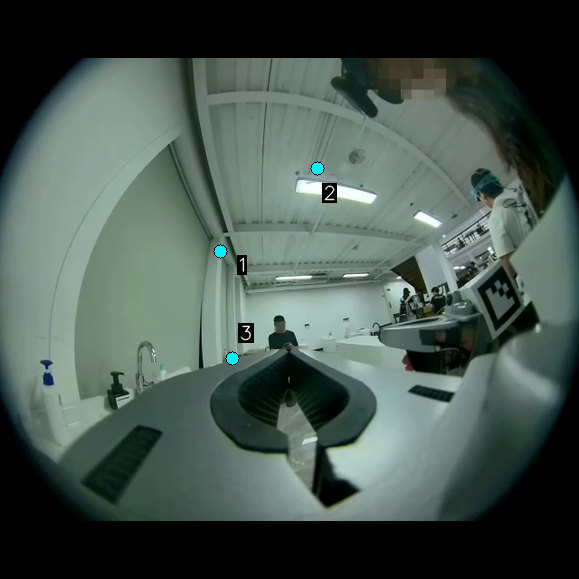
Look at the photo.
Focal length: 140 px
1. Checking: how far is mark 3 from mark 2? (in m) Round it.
3.3 m.
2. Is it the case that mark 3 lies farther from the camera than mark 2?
Yes.
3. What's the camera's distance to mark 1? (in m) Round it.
2.0 m.
